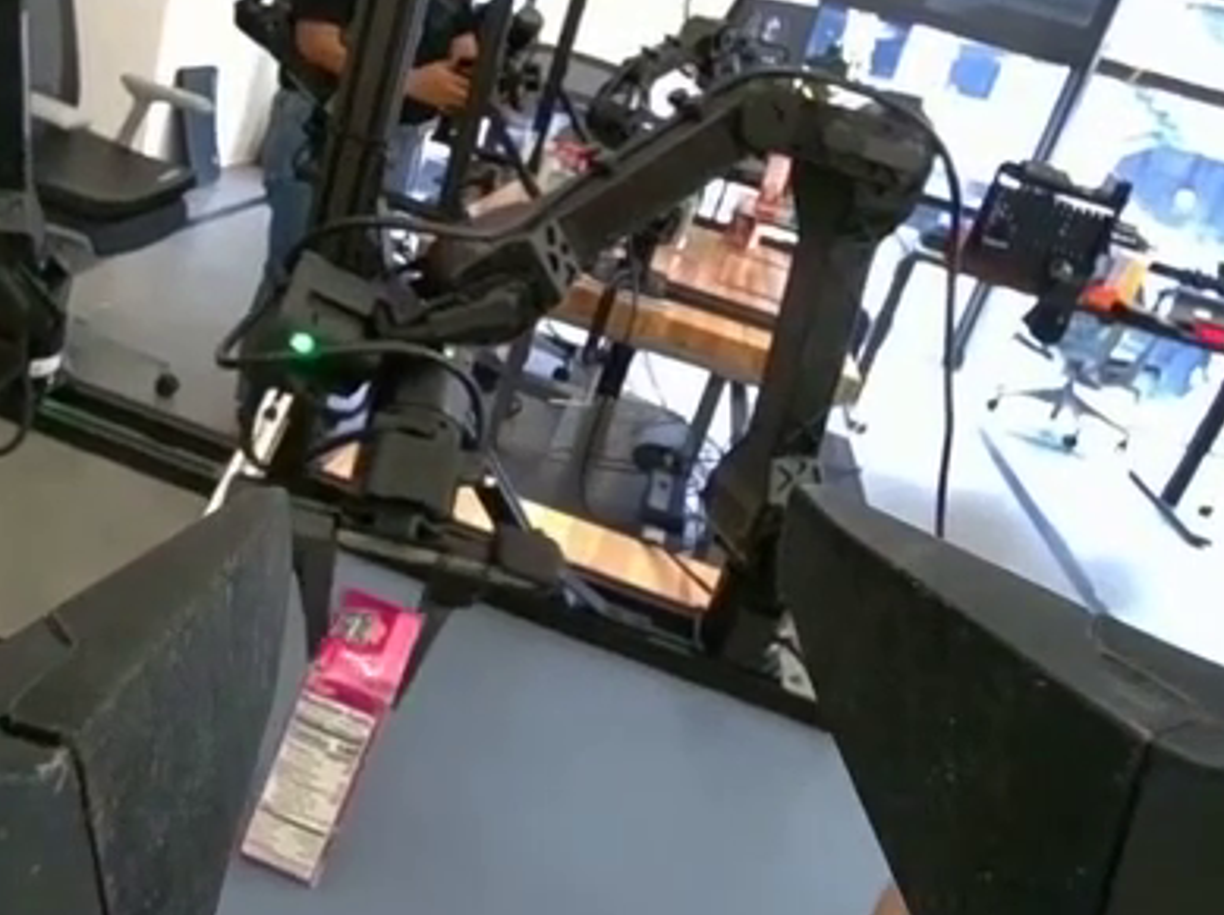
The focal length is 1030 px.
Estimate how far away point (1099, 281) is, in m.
3.656
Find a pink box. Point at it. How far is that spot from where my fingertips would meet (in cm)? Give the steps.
Where the fingertips would meet: at (565, 540), depth: about 10.9 cm
Pink box: at (357, 674), depth: about 45.5 cm
Forward = object depth - fingertip depth = 45.5 - 10.9 = 34.6 cm
Right of the fingertips: about -5.9 cm
Down from the fingertips: about 11.9 cm
Distance = sqrt(forward^2 + right^2 + down^2) = sqrt(34.6^2 + (-5.9)^2 + 11.9^2) = 37.1 cm
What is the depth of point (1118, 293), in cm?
364.6
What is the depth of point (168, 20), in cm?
333.5
